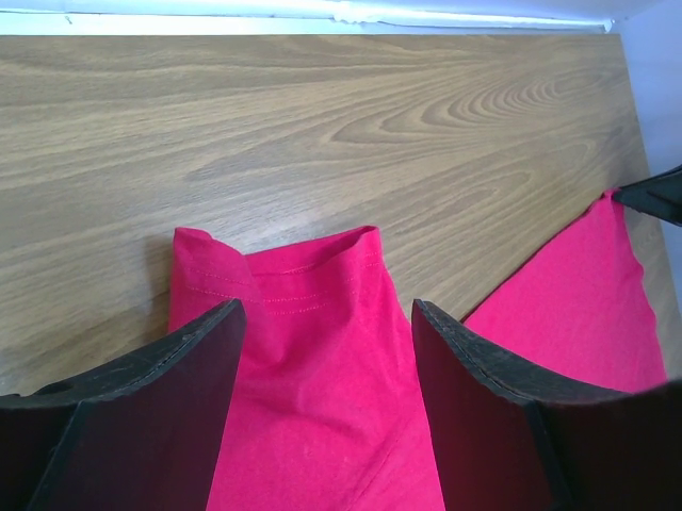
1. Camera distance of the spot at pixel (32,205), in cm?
16.7cm
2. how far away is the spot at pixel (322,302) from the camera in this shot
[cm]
23.9cm
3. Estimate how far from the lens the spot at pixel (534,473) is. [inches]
2.4in
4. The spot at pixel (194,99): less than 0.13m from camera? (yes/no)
no
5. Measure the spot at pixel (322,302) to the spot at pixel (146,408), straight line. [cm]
16.2cm
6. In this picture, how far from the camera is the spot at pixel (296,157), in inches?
9.7in
